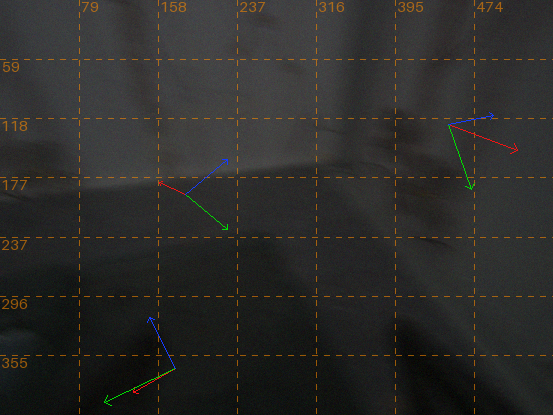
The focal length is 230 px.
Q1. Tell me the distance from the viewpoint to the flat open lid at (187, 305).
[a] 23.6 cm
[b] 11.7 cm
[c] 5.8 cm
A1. a

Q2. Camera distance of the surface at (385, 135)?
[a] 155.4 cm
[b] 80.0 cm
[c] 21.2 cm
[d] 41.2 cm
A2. d

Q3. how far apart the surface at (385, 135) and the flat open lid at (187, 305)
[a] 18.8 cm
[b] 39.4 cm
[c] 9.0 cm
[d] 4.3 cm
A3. b

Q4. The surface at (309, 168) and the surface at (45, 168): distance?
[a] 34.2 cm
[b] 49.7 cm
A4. b

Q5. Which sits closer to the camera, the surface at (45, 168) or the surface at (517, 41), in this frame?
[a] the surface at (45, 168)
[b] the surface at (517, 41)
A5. b

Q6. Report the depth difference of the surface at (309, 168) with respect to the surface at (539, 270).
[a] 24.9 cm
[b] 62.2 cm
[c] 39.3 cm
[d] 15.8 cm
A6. a

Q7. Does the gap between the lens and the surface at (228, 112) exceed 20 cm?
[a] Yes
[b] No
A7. a

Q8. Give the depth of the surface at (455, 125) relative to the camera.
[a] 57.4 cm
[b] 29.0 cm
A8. b

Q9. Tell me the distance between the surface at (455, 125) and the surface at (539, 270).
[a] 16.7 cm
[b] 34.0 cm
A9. a

